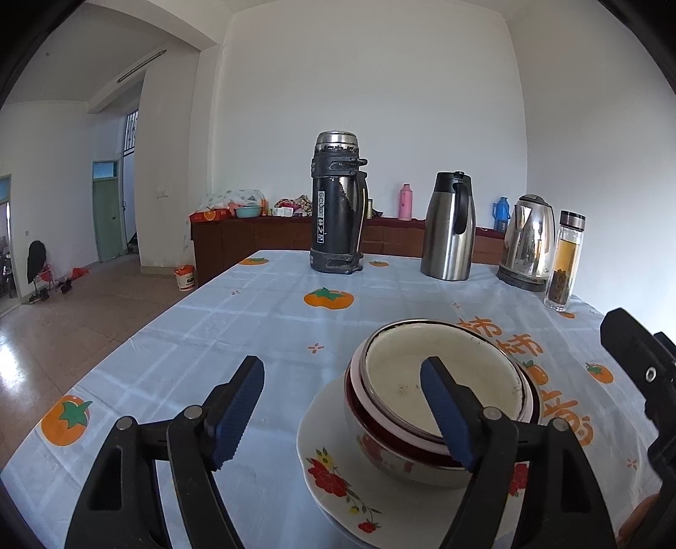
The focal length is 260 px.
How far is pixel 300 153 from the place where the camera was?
2415mm

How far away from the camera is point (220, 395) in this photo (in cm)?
7.9

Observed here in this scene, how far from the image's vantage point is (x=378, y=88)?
2055mm

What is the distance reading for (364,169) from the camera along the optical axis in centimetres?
239.1

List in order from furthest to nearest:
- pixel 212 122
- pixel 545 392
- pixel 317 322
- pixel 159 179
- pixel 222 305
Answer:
pixel 159 179 → pixel 212 122 → pixel 222 305 → pixel 317 322 → pixel 545 392

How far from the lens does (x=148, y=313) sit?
6.638ft

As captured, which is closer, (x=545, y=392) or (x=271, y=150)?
(x=545, y=392)

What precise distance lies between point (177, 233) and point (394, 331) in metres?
3.518

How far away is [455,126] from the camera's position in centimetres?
208.4

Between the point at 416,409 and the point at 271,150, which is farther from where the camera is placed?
the point at 271,150

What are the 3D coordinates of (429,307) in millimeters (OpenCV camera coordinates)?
(154, 28, 435)

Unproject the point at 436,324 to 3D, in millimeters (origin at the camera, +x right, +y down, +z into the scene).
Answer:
(70, 24, 182)

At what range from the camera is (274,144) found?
2.404 m

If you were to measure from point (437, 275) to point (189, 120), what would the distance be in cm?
344.4

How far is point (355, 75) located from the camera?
2.026 metres

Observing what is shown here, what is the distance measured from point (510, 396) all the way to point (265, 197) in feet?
9.437

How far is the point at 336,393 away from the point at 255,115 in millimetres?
3079

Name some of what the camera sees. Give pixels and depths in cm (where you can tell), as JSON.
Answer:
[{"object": "black flask", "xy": [338, 203], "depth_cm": 54.9}, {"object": "glass tea bottle", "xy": [564, 262]}, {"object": "nested bowls", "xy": [399, 380], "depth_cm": 18.1}, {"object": "tabletop", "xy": [237, 330], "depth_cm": 34.4}, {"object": "electric kettle", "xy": [528, 243], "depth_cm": 53.7}, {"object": "steel carafe", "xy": [448, 228], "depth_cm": 54.6}]
